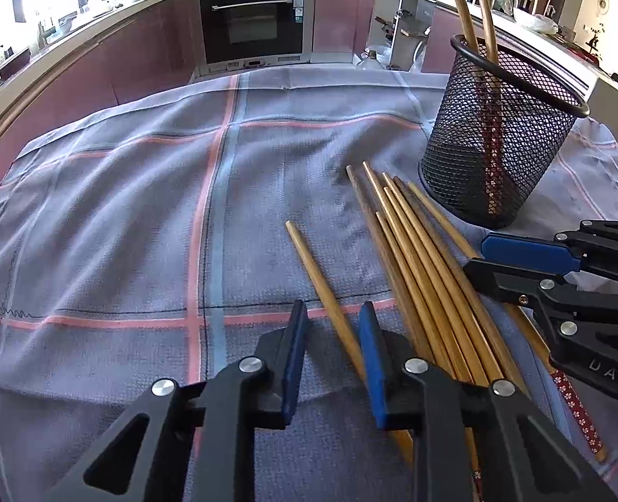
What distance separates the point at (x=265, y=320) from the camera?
I'd say 12.7 centimetres.

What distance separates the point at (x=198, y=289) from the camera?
I'd say 13.4 centimetres.

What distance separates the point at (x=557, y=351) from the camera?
I'd say 7.4 centimetres.

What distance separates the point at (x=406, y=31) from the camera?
I'd say 122.1 centimetres.

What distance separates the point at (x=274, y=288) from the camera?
I'd say 13.6 centimetres.

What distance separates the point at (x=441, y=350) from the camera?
I'd say 11.4 centimetres.

